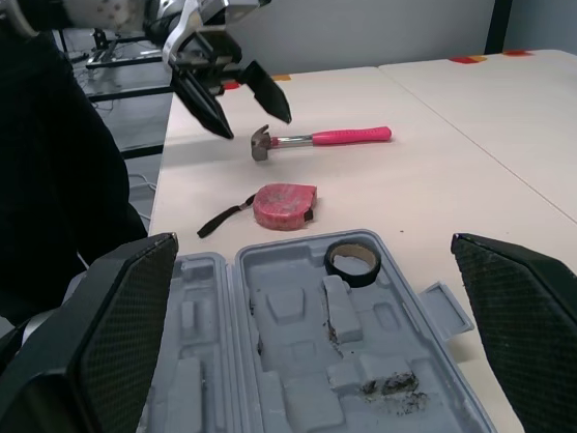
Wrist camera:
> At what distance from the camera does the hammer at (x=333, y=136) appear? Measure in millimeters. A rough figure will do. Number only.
498
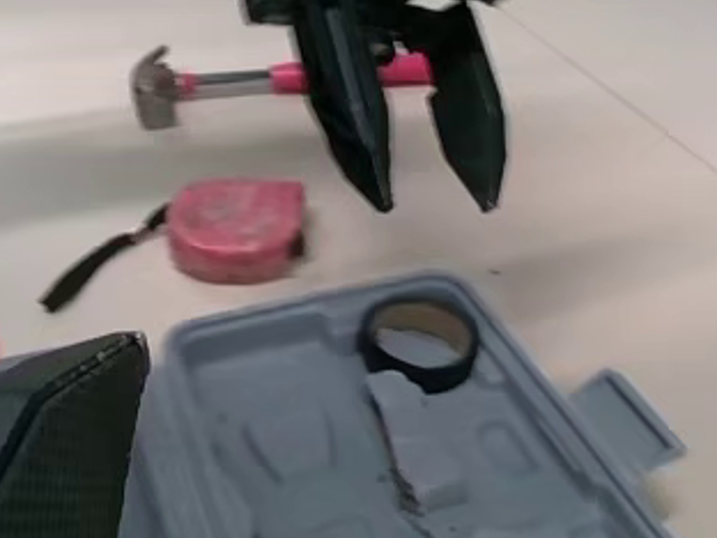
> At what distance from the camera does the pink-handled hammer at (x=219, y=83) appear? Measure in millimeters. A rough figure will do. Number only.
497
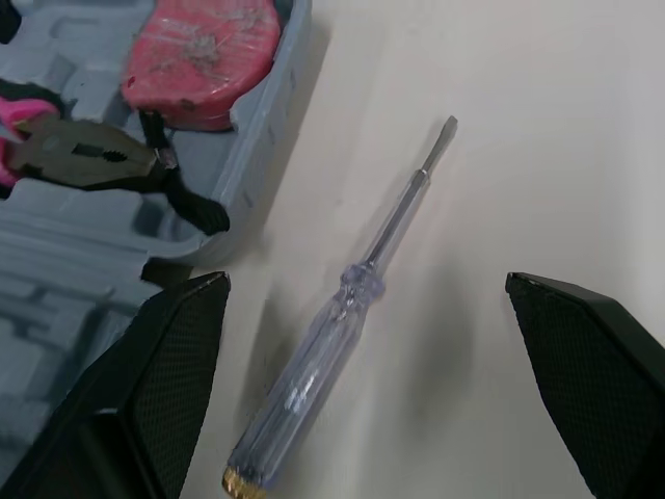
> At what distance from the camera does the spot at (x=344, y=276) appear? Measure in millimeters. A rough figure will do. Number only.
117
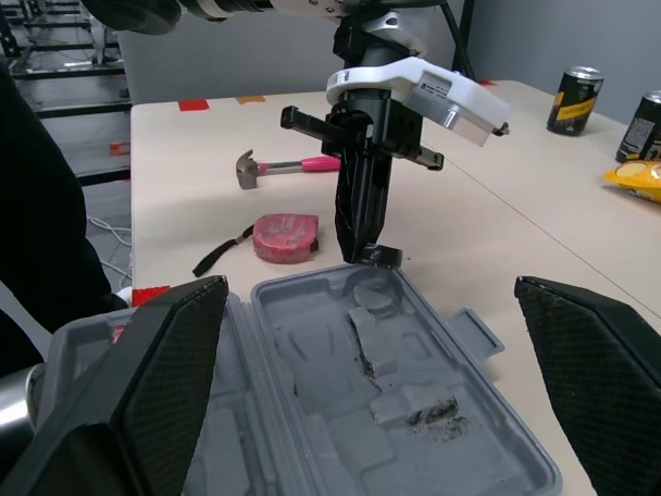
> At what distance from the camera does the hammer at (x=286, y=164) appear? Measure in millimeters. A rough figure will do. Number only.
498
